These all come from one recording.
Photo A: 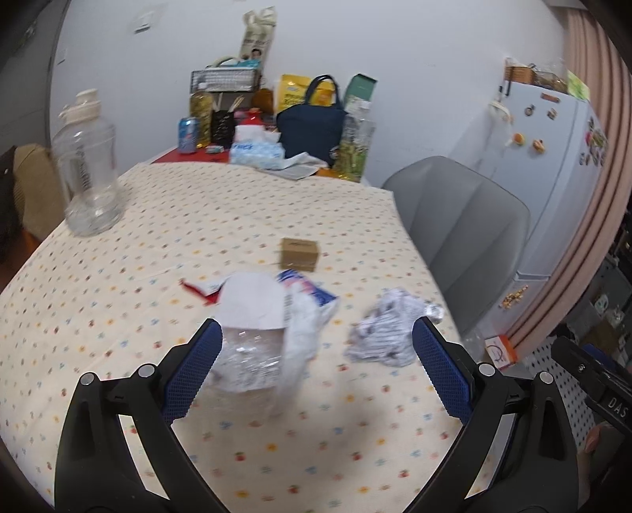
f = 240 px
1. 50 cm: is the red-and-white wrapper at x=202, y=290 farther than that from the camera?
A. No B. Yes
A. No
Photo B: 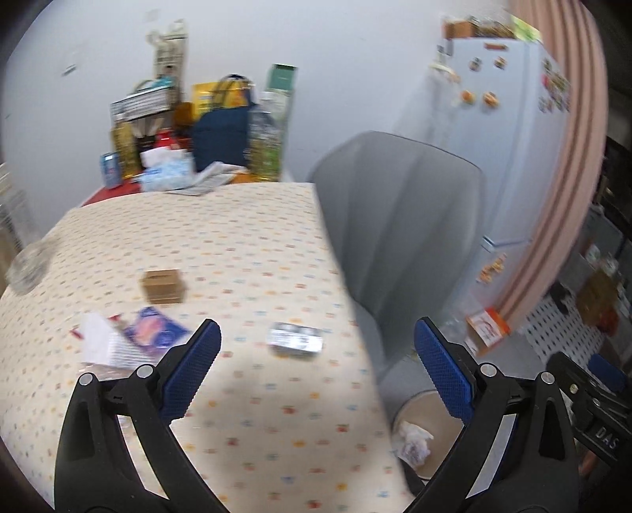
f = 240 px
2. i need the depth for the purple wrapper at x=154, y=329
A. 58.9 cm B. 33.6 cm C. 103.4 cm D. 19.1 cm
D. 19.1 cm
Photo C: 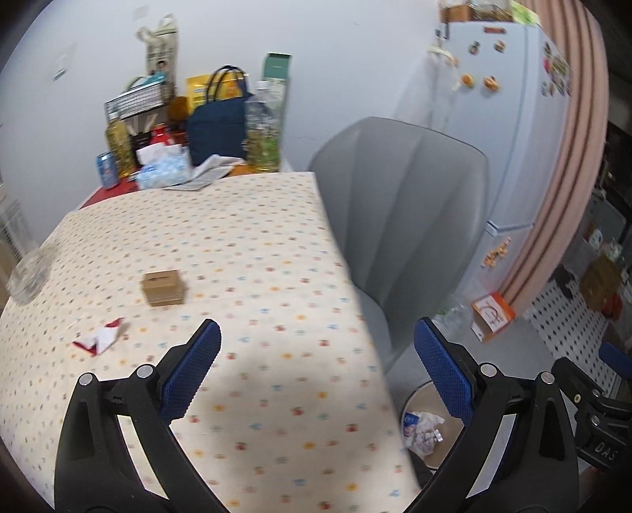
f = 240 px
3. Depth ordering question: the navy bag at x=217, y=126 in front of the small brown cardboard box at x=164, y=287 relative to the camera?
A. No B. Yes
A. No
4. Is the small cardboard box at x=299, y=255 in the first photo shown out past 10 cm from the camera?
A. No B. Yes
B. Yes
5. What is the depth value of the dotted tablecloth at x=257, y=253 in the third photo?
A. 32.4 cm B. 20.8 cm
A. 32.4 cm
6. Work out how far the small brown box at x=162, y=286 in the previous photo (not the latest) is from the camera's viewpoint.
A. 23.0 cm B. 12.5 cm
A. 23.0 cm
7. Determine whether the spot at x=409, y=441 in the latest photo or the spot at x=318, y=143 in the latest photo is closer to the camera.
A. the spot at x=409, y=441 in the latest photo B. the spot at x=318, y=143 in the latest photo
A. the spot at x=409, y=441 in the latest photo
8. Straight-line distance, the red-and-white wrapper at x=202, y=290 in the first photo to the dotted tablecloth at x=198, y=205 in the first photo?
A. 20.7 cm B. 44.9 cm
A. 20.7 cm
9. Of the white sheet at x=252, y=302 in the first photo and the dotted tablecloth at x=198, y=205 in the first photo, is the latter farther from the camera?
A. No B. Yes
B. Yes
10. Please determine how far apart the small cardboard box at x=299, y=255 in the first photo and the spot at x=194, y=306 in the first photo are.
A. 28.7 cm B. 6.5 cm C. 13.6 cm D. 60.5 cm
C. 13.6 cm
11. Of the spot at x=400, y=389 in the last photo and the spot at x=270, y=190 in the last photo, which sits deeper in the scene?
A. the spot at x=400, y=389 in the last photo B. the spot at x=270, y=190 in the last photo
A. the spot at x=400, y=389 in the last photo
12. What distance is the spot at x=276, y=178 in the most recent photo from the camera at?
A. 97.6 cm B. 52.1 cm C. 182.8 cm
B. 52.1 cm
